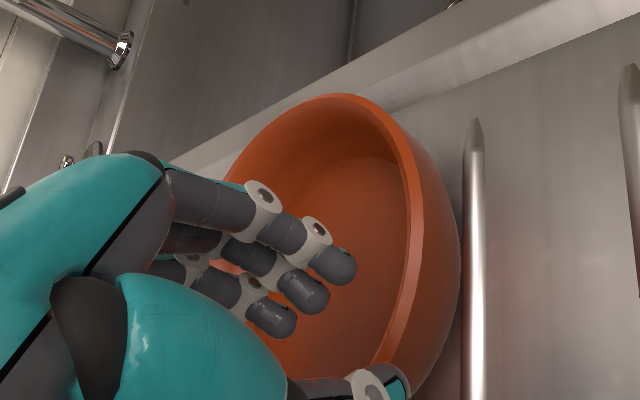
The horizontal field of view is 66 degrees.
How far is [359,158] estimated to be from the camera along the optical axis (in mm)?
186

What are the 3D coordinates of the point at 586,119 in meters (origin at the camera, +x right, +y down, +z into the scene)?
(0.071, -0.022, 0.131)

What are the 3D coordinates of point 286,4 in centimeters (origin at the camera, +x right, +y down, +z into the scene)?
(-4.6, -26.6, 66.7)

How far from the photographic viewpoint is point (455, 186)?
6.17 inches

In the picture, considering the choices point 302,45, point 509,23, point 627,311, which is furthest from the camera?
point 302,45

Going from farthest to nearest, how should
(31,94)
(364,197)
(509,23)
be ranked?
(31,94) → (364,197) → (509,23)

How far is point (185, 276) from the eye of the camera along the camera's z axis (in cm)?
11.7

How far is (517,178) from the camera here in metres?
0.14

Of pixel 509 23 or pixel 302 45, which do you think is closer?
pixel 509 23

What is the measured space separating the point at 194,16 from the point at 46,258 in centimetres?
56.9

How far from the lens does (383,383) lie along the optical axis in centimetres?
9.4

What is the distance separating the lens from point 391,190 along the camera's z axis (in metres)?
0.17

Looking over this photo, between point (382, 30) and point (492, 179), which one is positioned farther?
point (382, 30)

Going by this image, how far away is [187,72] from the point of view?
1.792 ft

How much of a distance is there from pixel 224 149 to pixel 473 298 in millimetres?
180

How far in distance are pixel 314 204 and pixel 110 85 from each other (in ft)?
1.47

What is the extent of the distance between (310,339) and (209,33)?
0.49 metres

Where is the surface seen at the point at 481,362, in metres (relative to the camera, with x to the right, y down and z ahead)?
(0.043, 0.043, 0.130)

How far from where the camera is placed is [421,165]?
132 mm

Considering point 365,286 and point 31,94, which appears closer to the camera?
point 365,286

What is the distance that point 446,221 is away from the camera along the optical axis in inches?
5.14

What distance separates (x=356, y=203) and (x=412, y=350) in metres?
0.07

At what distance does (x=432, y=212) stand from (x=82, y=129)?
1.697 ft
